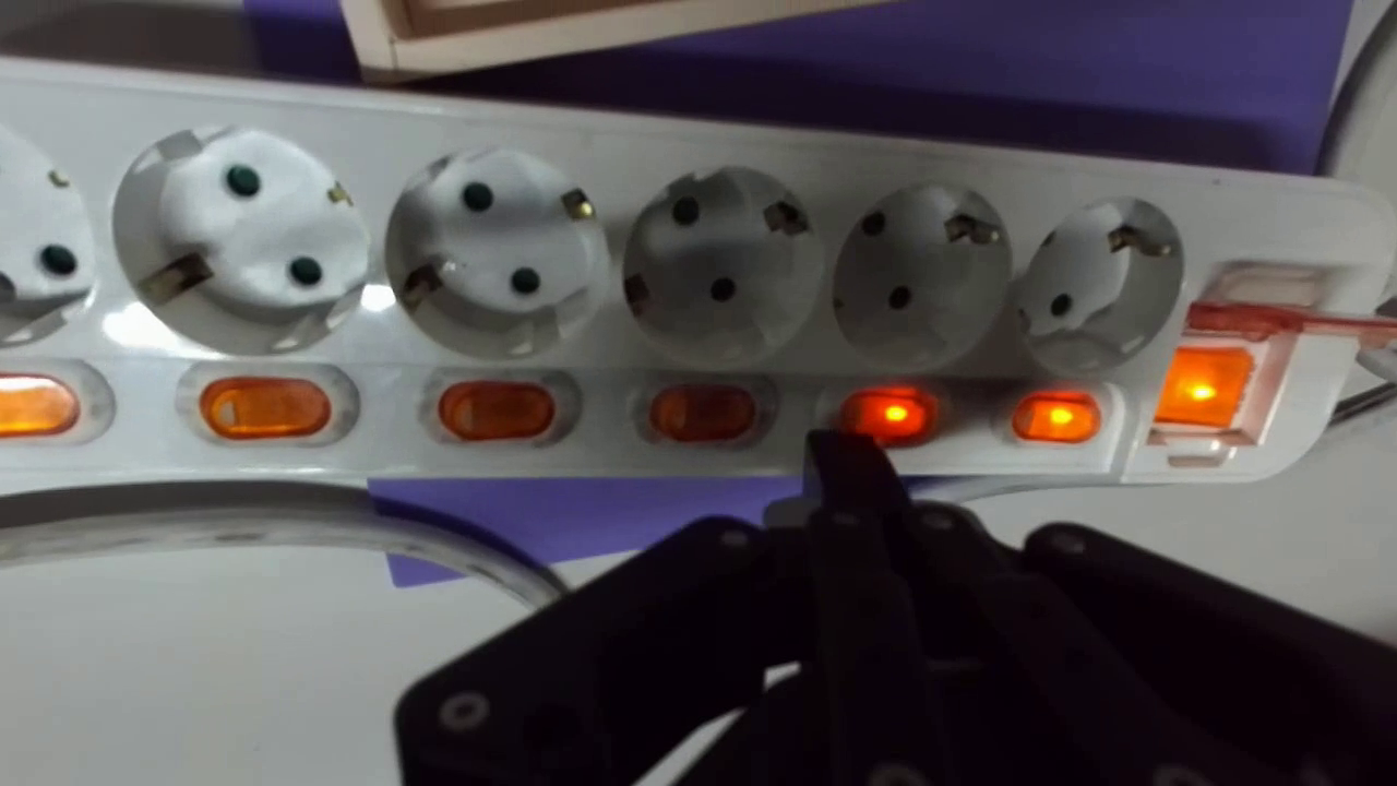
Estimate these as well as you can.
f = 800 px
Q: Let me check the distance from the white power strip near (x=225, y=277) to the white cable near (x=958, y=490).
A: Roughly 180 millimetres in a straight line.
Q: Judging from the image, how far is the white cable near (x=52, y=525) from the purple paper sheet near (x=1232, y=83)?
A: Straight line: 302 millimetres.
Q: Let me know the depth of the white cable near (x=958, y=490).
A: That's 218 millimetres.
